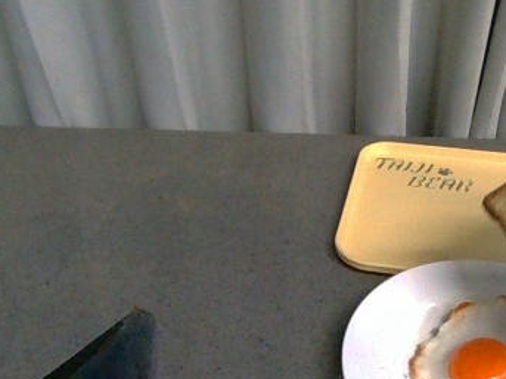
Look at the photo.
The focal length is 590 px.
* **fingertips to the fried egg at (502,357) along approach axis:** 19.9 cm.
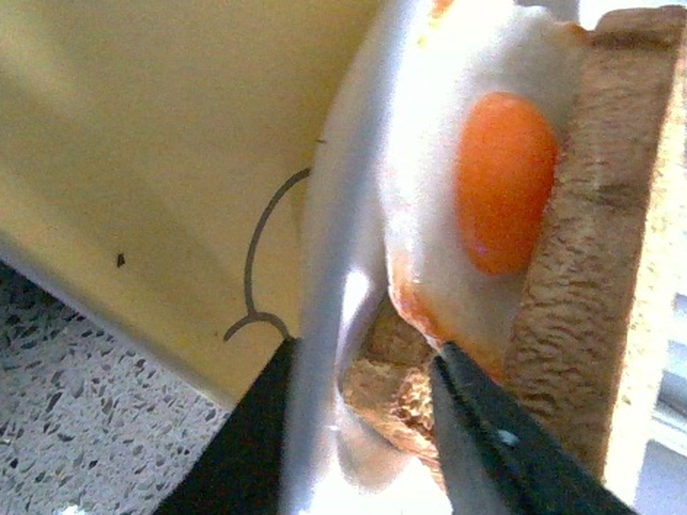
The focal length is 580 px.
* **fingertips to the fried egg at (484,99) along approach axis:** 4.1 cm.
